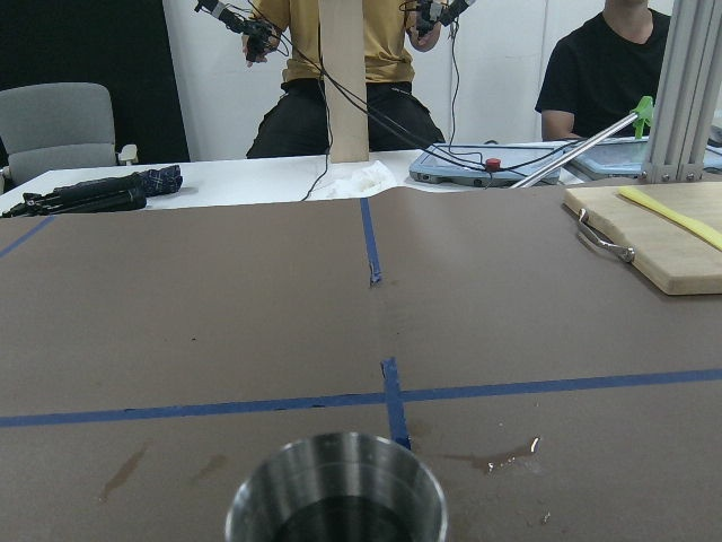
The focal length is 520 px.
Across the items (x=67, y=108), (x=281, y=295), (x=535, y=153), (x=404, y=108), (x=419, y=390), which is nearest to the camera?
(x=419, y=390)

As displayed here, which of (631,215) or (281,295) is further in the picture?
(631,215)

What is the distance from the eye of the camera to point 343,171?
1199 mm

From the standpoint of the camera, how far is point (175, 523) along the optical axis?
251 mm

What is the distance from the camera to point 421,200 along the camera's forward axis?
662 mm

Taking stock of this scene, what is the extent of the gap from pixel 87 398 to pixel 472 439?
244 millimetres

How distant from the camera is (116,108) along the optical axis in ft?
7.264

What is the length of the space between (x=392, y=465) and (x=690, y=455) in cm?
22.1

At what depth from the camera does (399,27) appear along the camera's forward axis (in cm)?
157.3

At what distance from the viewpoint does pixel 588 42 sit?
1.562 meters

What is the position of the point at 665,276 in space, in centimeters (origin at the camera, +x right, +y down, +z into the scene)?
(24.4, 0.2, 42.1)

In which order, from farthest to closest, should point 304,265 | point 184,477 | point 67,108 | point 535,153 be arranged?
point 67,108
point 535,153
point 304,265
point 184,477

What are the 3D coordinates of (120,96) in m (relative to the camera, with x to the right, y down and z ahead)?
(-1.013, -0.744, 2.198)

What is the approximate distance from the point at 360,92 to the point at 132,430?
104.4 cm

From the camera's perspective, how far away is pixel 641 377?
1.087ft

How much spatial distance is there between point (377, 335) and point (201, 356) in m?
0.128

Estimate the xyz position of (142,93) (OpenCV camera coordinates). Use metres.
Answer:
(-0.923, -0.762, 2.210)

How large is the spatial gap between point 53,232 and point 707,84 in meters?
0.792

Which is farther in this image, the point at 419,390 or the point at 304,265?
the point at 304,265

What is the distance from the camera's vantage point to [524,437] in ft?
0.953

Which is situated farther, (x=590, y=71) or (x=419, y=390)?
(x=590, y=71)

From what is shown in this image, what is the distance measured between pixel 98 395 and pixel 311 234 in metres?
0.292

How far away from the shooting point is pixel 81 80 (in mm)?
2153
